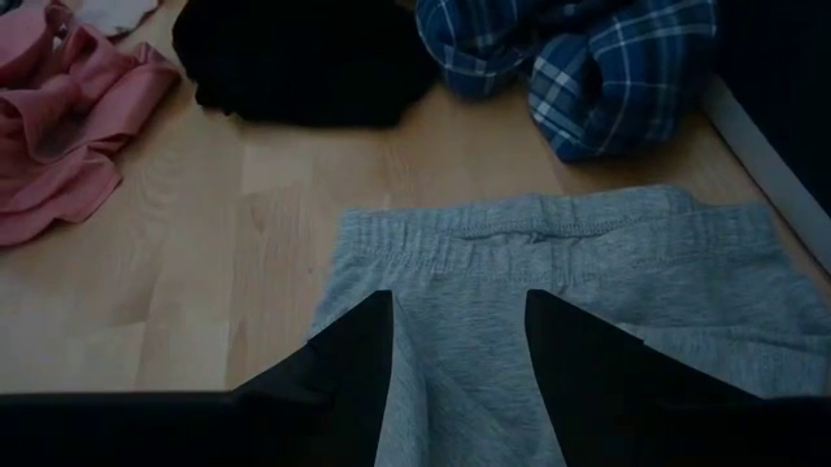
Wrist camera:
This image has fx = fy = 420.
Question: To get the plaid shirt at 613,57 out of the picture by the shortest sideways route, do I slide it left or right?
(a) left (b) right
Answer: b

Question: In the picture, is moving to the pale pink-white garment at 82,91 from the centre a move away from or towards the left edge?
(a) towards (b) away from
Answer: a

